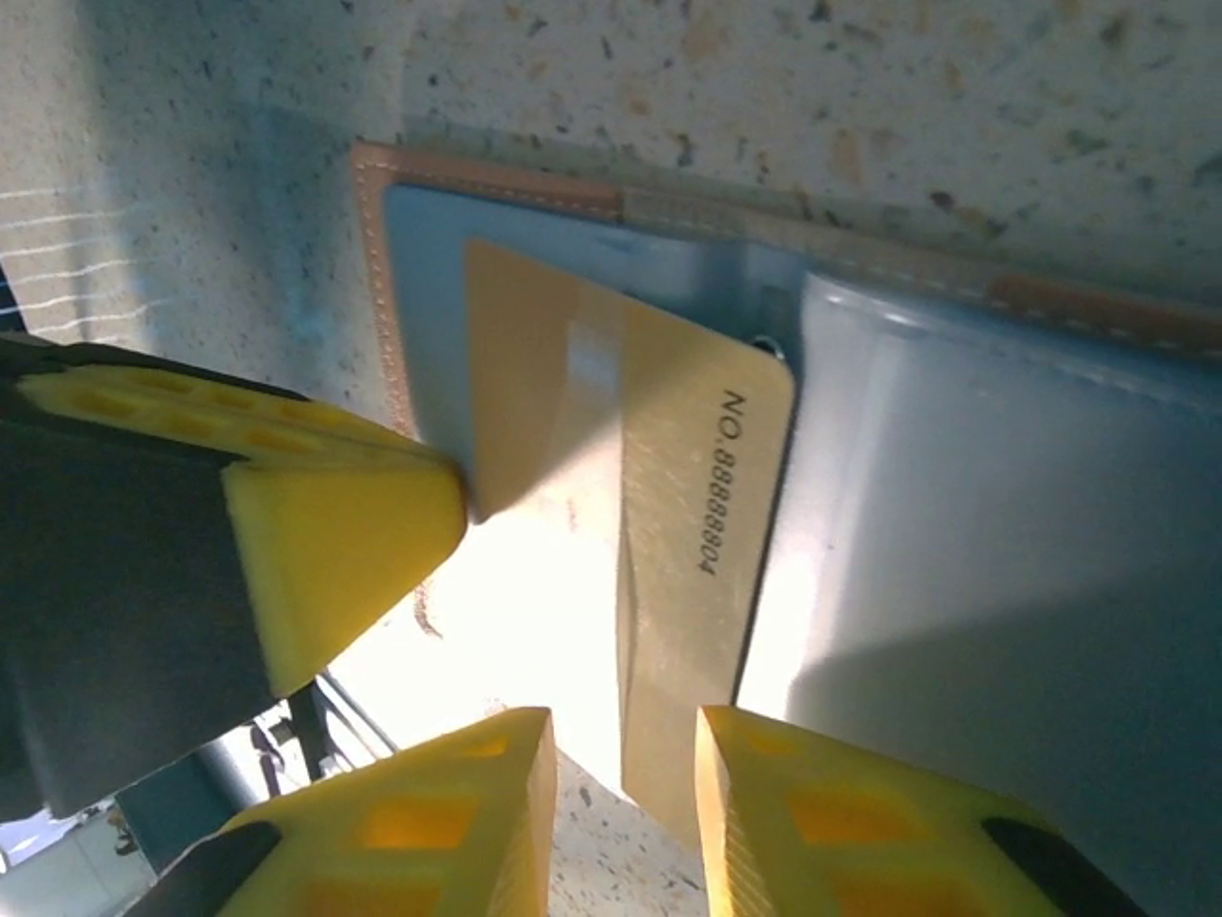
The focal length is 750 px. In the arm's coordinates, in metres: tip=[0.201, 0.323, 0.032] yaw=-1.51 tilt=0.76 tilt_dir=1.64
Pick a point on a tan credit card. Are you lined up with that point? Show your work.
Tan credit card: pixel (575, 362)
Going straight down, the gripper lands at: (723, 662)
Gap right in the image ≈ -0.026 m
Gap up in the image ≈ 0.040 m
Image right, in the arm's axes = (cos(yaw), sin(yaw)) = (cos(-1.51), sin(-1.51)) = (0.061, -0.998)
Image up, in the arm's axes = (-sin(yaw), cos(yaw)) = (0.998, 0.061)
Move = gap right × image right + gap up × image up = -0.026 × (0.061, -0.998) + 0.040 × (0.998, 0.061) = (0.038, 0.028) m
New position = tip + move = (0.201, 0.323) + (0.038, 0.028) = (0.239, 0.351) m
Distance to move = √(0.038² + 0.028²) = 0.047 m
Lined up (within 0.02 m)? 0.047 ≥ 0.02, so no
